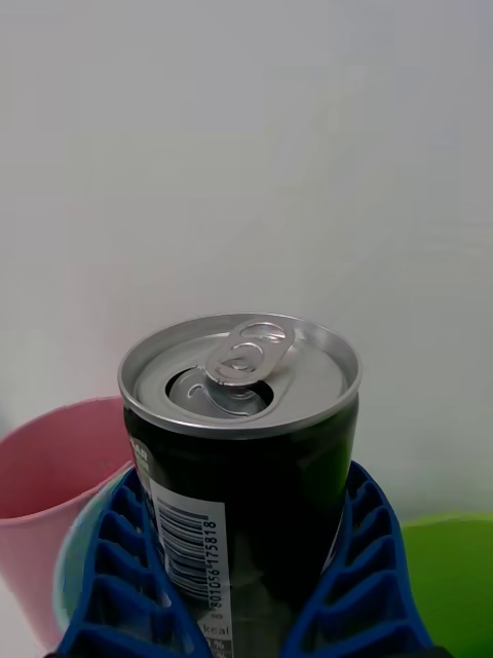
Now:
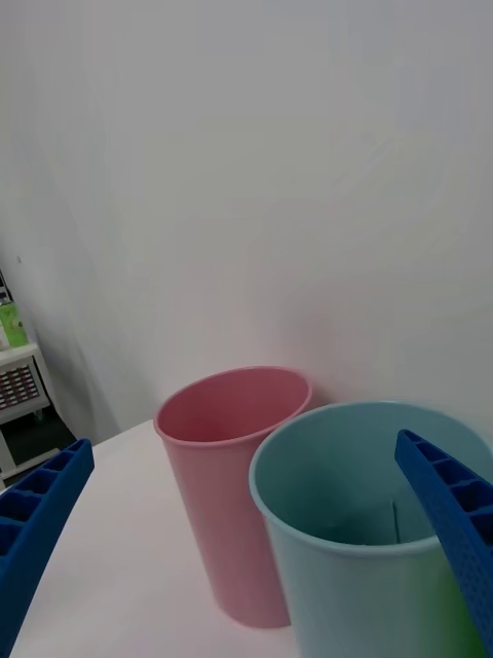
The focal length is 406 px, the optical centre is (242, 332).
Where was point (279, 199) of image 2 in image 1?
[99, 211]
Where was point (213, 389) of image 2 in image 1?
[46, 430]
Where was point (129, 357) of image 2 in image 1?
out of view
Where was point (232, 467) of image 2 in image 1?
[52, 541]
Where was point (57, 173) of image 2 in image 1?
out of view
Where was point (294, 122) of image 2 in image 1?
[103, 121]
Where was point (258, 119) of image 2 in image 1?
[64, 114]
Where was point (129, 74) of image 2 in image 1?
out of view
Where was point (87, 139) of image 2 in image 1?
out of view
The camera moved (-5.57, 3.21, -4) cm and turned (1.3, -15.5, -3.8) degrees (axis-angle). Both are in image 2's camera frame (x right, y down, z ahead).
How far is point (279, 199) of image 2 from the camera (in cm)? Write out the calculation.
Same point in image 1: (99, 211)
Lens distortion: small
Without the rotation = (99, 211) rotated by (-1.3, 15.5, 3.8) degrees = (222, 222)
Parallax in x = 222 - 279 = -57 px
Pixels from centre = 222 - 242 = -20 px
Depth = (focal length * move right - pixels from centre * move ahead) / parallax = (406 * (-5.57) - (-20) * (-4)) / (-57) = (-2261.42 - 80) / (-57) = -2341.42 / (-57) = 41.1 cm
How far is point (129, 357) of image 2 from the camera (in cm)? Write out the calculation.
Same point in image 1: out of view, so can't triangulate
Depth ≈ 100.2 cm
